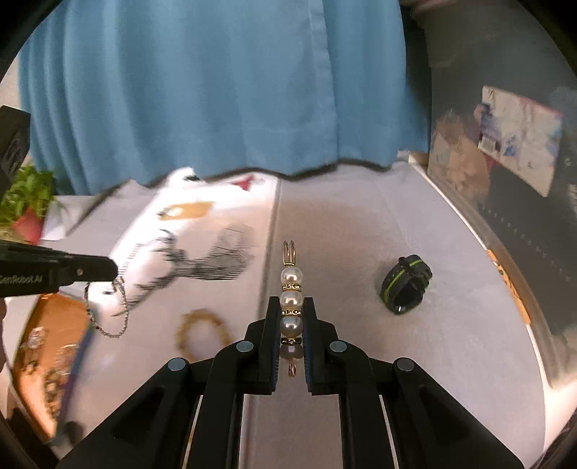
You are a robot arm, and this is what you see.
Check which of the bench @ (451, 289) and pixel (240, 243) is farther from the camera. pixel (240, 243)
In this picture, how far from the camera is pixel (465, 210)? 12.9 inches
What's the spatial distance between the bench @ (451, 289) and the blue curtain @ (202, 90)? 21.0 inches
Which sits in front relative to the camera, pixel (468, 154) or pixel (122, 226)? pixel (468, 154)
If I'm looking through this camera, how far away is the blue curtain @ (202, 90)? 13.3 inches
